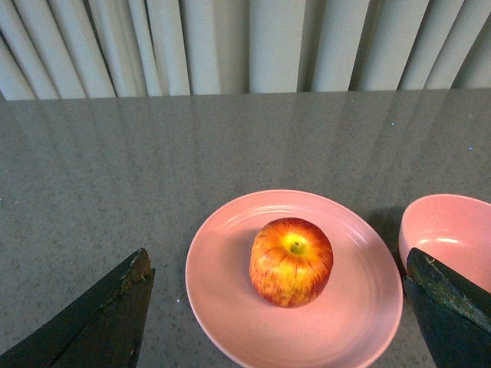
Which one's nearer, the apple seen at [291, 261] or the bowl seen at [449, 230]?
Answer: The apple
